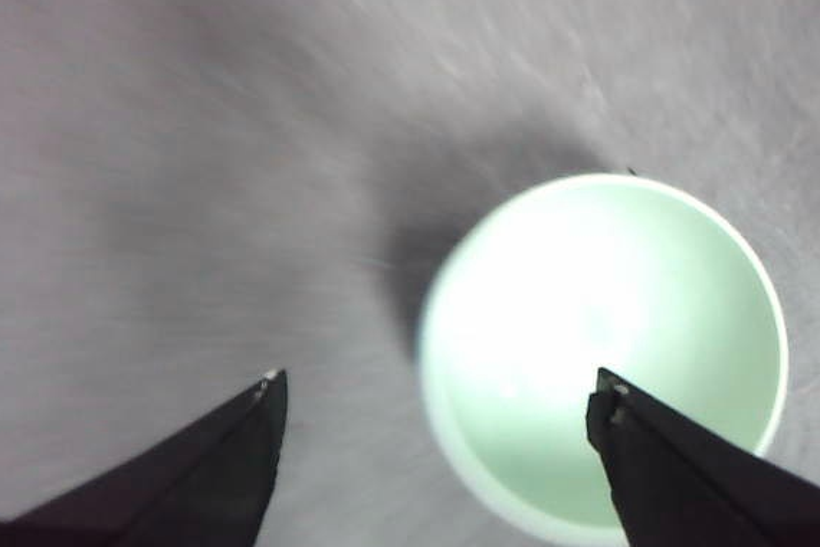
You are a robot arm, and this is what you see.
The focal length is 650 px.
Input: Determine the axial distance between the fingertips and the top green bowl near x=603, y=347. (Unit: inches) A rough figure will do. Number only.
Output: 7
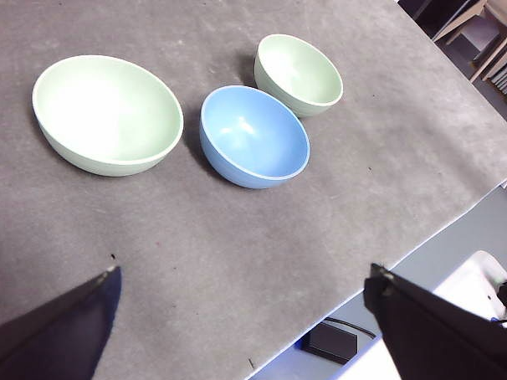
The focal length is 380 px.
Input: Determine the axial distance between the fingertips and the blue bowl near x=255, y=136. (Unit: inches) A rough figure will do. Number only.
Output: 15
